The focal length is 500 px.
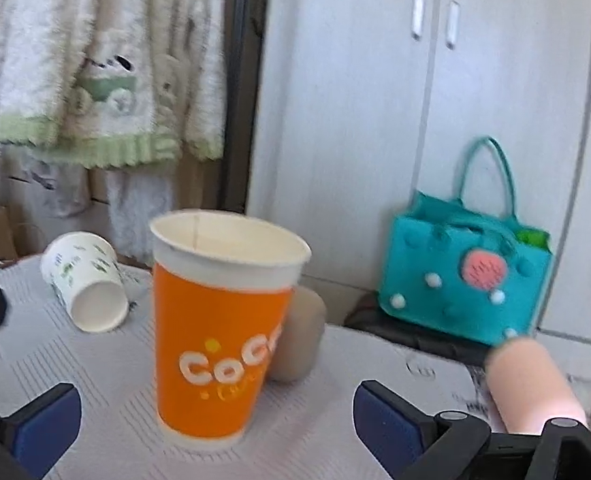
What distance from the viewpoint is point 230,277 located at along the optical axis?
0.253 m

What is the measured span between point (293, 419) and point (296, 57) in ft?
2.838

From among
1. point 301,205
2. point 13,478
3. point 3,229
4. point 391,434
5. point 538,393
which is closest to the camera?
point 13,478

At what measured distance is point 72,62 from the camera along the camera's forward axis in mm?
720

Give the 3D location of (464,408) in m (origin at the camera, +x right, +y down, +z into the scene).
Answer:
(0.148, 0.139, 0.402)

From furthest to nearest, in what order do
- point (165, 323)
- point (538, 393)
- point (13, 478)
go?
point (538, 393)
point (165, 323)
point (13, 478)

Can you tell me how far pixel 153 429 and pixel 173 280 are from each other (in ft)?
0.390

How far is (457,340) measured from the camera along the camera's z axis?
35.79 inches

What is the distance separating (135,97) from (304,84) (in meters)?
0.382

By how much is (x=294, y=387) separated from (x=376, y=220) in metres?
0.736

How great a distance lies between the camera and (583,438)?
0.081m

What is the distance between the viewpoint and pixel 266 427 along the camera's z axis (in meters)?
0.336

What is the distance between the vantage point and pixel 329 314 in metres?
1.158

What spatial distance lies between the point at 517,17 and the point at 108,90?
2.707 ft

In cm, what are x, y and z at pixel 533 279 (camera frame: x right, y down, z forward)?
(43.0, 6.3, 83.7)

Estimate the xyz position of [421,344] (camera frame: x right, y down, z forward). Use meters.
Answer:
(0.234, 0.187, 0.899)

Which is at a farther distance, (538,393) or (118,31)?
(118,31)

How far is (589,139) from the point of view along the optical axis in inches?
37.22

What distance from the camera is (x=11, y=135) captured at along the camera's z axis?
2.290ft

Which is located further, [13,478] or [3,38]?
[3,38]

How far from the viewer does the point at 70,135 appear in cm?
79.8

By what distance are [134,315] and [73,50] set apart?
505 mm
